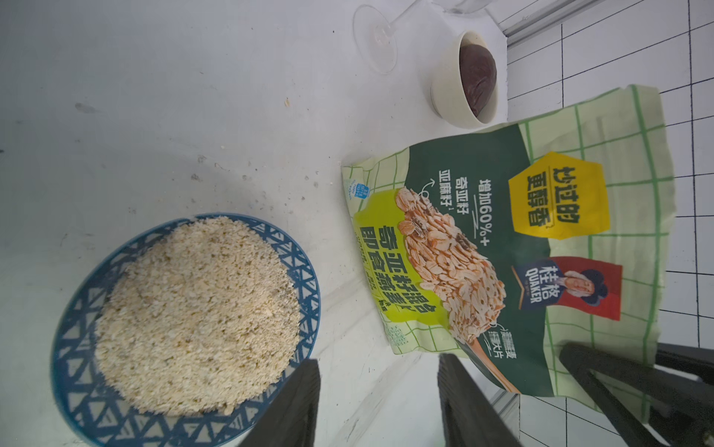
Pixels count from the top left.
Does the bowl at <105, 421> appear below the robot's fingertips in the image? yes
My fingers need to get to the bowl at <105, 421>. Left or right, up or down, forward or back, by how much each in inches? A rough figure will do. 5 in to the left, 1 in down and 0 in back
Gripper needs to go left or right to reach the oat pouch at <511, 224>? right
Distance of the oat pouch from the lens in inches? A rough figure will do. roughly 6 in
